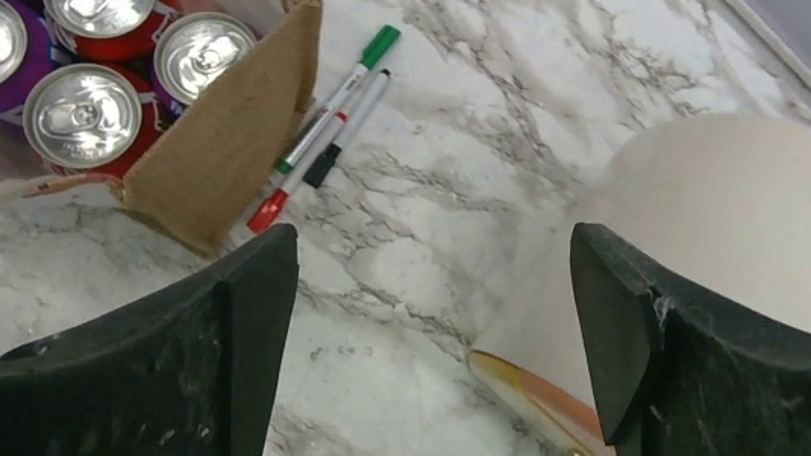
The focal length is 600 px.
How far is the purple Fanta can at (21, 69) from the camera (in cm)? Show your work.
Physical span ≈ 5.6 cm
Opposite edges: (21, 5), (21, 112)
Span in the image = 112 - 5 = 107 px
Distance = focal length * physical span / span in the image = 600 * 5.6 / 107 = 31.4 cm
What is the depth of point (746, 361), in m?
0.06
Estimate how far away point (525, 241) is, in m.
0.46
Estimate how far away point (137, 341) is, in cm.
7.8
